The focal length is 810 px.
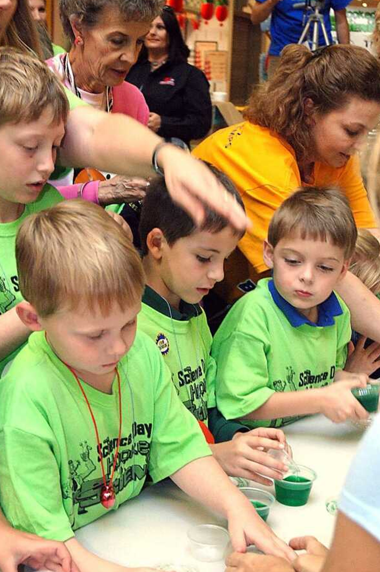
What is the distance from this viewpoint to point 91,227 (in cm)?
148

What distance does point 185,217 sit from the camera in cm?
193

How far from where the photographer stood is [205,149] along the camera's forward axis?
282cm

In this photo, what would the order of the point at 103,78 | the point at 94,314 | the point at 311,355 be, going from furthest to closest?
the point at 103,78 > the point at 311,355 > the point at 94,314

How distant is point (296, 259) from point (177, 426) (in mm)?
688

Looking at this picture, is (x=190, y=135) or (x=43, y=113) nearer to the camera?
(x=43, y=113)

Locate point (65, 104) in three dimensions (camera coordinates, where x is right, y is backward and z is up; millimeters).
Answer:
(-285, -1838, 413)

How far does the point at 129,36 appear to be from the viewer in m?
2.58

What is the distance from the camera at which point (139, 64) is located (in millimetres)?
5013

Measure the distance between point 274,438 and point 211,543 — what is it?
0.37m

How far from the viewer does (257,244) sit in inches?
100

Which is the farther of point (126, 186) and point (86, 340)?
point (126, 186)

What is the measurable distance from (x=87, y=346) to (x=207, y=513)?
436 mm

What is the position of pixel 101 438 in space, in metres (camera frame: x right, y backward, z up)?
(-0.17, -1.53, -0.29)

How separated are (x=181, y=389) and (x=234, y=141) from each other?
108cm

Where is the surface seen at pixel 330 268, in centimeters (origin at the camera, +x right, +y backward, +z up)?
(38, -219, 5)

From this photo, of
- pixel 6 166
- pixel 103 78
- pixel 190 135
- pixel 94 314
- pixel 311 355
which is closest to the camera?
pixel 94 314

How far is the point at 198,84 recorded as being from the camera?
5.04m

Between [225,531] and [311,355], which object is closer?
[225,531]

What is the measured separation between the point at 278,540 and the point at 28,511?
1.44 feet

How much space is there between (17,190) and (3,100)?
192mm

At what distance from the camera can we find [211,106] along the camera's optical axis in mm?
5309

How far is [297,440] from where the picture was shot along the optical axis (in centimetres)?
202
